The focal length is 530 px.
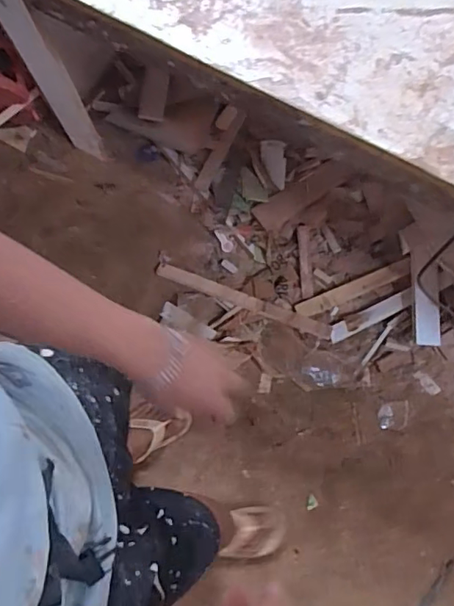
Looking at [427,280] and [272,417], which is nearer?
[427,280]

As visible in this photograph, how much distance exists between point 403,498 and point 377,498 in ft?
0.227

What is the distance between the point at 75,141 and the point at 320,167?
2.501 ft

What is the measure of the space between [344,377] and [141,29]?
1072 mm

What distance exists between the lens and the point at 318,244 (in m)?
1.557

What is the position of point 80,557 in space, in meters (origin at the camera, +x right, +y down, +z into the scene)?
(-0.134, 0.234, 0.489)

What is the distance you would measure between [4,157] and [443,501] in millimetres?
1637

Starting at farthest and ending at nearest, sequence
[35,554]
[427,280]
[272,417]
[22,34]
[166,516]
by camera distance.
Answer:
[272,417], [427,280], [22,34], [166,516], [35,554]

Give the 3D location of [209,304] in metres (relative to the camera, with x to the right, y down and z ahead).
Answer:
(-0.051, 0.004, 1.551)

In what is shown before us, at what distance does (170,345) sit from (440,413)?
1169 mm

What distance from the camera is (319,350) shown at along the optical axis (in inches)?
59.43

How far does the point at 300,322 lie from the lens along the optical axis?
4.999 ft

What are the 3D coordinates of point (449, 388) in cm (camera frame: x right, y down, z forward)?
(62.4, 24.0, 145.4)

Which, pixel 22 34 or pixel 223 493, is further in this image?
pixel 223 493

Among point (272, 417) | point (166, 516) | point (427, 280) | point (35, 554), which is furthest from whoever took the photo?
point (272, 417)

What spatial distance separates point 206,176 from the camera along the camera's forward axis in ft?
5.339

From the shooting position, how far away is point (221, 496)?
1.434 metres

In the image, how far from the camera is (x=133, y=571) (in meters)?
0.589

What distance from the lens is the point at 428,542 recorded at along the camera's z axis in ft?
4.540

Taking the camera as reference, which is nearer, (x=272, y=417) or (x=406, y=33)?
(x=406, y=33)

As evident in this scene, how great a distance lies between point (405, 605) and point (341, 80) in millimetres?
1308

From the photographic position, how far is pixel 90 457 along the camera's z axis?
0.551 meters

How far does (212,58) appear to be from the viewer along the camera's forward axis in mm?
710
